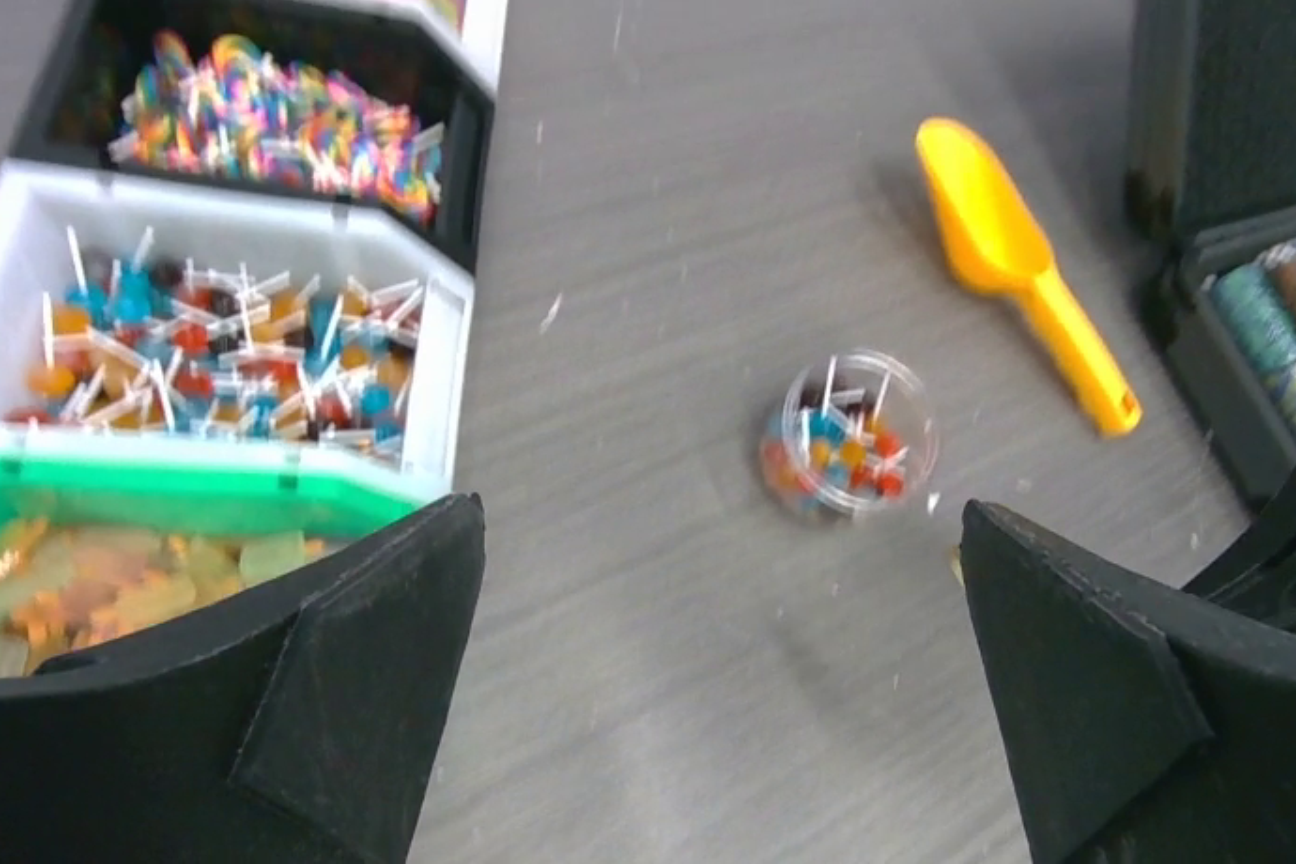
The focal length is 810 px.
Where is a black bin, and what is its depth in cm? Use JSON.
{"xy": [134, 0], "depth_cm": 37.7}
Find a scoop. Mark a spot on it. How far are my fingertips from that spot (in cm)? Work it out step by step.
Where the fingertips would meet: pixel (720, 515), depth ≈ 14.9 cm
Scoop: pixel (996, 245), depth ≈ 50.3 cm
Forward = object depth − fingertip depth = 50.3 − 14.9 = 35.4 cm
Right of the fingertips ≈ 16.6 cm
Down from the fingertips ≈ -12.5 cm
Distance = √(forward² + right² + down²) = √(35.4² + 16.6² + (-12.5)²) = 41.0 cm
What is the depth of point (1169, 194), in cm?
51.7
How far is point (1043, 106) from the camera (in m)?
0.63
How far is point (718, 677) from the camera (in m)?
0.40
